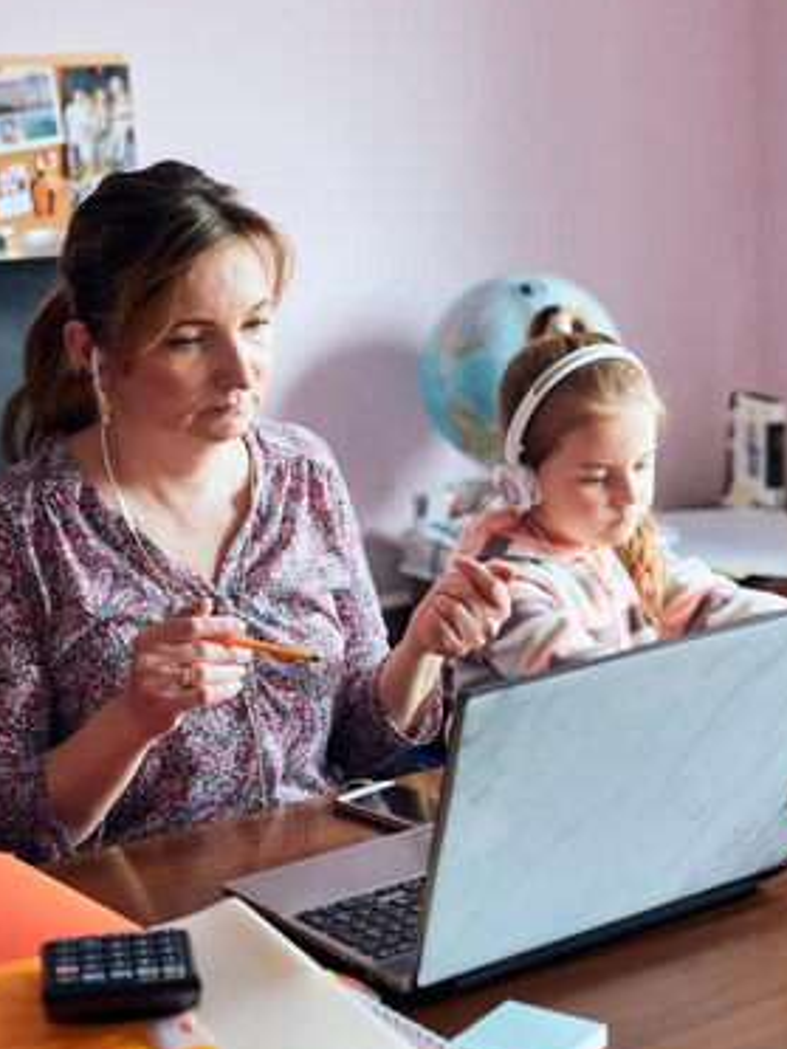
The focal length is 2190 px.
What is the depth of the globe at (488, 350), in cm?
303.1
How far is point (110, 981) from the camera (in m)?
1.164
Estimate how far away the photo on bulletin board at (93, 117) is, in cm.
291.0
